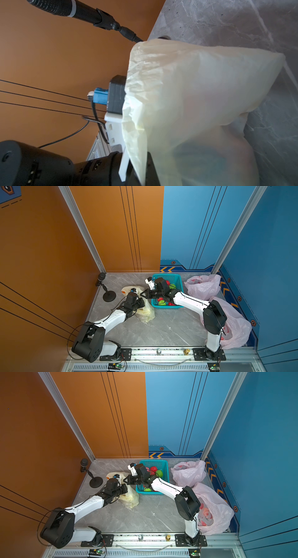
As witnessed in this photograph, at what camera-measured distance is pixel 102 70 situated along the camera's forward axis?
520 mm

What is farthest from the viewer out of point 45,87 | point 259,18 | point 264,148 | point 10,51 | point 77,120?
point 77,120

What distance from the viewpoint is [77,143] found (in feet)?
1.991

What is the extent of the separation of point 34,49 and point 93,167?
455 millimetres

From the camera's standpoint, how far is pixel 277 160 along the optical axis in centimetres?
18.2

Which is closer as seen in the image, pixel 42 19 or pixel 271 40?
pixel 271 40

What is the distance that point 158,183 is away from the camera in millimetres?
66

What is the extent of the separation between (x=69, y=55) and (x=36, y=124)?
308 mm

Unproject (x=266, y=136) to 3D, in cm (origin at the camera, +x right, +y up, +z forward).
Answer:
(18.3, -6.3, 19.5)

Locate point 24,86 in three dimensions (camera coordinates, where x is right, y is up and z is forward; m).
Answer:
(-0.447, 0.021, 0.412)

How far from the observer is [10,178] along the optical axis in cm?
7.9

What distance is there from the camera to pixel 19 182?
81mm

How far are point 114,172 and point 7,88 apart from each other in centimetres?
52.6

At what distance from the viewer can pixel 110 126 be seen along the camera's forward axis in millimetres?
122

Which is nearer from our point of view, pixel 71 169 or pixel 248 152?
pixel 71 169

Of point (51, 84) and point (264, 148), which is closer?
point (264, 148)

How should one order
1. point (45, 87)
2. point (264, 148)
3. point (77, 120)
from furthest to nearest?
point (77, 120) > point (45, 87) > point (264, 148)

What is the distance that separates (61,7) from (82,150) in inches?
24.97

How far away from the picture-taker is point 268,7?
0.235 metres

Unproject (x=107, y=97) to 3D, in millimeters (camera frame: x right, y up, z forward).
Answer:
(-39, -4, 110)

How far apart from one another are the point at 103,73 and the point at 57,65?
16.6 cm

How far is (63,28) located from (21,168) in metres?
0.457

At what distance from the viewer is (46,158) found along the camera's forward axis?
0.339 ft
